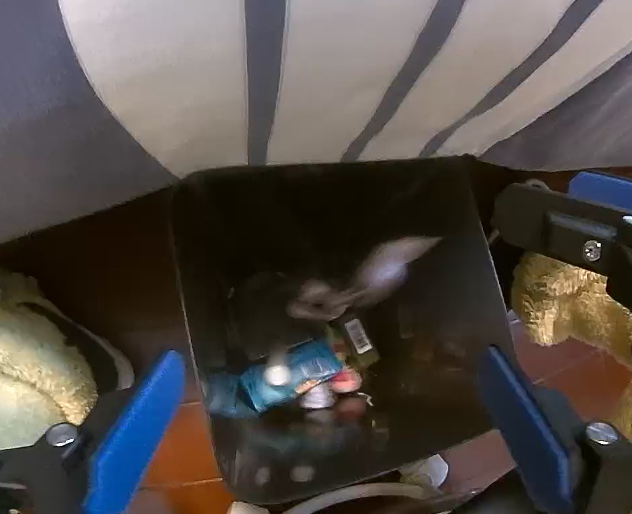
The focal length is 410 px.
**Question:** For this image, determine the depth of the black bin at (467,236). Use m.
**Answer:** 0.260 m.

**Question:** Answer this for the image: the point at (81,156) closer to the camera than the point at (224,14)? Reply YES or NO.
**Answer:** NO.

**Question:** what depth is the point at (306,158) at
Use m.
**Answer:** 0.213 m.

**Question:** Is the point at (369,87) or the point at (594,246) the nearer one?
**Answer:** The point at (594,246).

